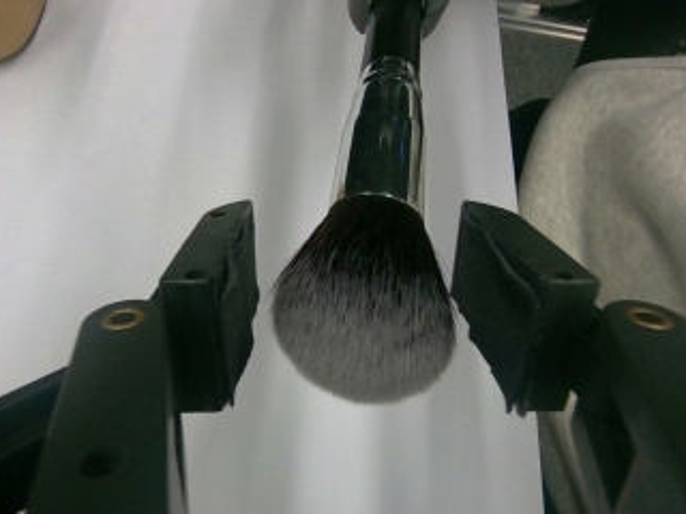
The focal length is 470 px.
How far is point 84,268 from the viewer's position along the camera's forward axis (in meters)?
0.199

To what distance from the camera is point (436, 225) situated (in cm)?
23.1

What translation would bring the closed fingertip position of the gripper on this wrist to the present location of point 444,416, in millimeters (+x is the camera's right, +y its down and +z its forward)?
(37, 65, 85)

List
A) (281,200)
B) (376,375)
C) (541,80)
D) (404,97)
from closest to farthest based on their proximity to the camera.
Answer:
(376,375)
(404,97)
(281,200)
(541,80)

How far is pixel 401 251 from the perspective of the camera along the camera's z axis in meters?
0.086

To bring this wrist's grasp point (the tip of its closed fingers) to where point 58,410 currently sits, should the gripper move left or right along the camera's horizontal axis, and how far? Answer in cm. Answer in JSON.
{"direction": "left", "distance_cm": 4.0}

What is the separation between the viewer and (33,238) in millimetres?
200

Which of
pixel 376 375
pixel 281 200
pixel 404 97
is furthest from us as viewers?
pixel 281 200

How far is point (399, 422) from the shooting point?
19.3cm

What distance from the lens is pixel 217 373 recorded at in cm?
8.1

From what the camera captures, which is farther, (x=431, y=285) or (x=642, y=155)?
(x=642, y=155)

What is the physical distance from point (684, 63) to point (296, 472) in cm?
31.9

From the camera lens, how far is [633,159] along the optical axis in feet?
0.842

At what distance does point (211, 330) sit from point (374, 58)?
8.8cm

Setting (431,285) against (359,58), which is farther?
(359,58)

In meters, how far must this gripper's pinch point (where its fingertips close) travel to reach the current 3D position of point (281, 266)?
0.105

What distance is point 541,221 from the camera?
0.269 m

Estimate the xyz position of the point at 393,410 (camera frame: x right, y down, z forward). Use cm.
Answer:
(2.1, 6.4, 19.5)

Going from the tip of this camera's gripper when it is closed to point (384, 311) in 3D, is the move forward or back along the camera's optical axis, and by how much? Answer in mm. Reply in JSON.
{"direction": "back", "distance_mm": 30}

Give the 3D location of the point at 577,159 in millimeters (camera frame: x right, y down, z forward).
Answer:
(141, -59, 285)

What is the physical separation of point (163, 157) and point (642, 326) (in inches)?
8.29

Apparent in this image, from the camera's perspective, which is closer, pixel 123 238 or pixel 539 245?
pixel 539 245

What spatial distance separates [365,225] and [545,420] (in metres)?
0.198

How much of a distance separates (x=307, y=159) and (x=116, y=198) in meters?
0.093

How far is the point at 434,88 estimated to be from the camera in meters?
0.263

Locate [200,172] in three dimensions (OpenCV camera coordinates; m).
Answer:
(-0.070, -0.041, 0.224)

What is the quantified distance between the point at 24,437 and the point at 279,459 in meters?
0.131
